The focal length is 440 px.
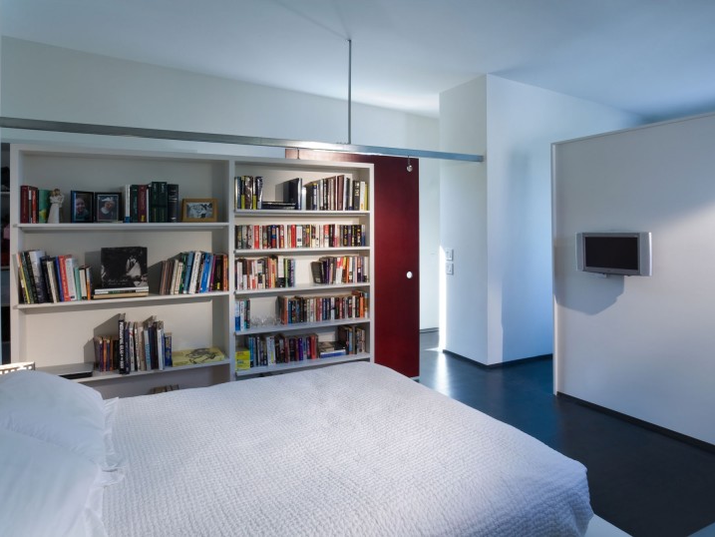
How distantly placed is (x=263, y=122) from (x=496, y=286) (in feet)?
10.5

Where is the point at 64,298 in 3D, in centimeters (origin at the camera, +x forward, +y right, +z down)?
(293, -200, 21)

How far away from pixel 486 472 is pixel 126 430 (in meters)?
1.45

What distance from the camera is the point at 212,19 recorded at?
3.35 meters

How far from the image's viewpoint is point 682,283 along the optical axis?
10.3ft

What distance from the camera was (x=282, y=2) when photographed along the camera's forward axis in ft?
10.3

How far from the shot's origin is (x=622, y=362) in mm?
3511

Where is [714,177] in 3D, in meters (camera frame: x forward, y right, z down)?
(2.94, 2.37, -0.61)

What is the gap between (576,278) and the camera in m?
3.82

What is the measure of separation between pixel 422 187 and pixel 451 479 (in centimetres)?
542

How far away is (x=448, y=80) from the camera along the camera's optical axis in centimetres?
483

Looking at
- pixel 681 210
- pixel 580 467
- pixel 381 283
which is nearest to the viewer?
pixel 580 467

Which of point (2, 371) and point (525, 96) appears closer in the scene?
point (2, 371)

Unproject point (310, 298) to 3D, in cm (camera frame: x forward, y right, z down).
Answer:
(389, -42, 27)

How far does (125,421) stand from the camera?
1.90m

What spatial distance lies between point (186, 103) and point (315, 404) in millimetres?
3742

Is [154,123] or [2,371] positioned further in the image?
[154,123]

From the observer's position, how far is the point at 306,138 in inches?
205

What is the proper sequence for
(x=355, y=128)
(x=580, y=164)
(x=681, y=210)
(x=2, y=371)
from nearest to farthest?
(x=2, y=371) → (x=681, y=210) → (x=580, y=164) → (x=355, y=128)

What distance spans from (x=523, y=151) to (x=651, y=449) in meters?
3.22

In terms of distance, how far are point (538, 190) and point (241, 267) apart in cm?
356

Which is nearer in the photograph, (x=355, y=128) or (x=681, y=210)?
(x=681, y=210)

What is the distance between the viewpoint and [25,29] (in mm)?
3556
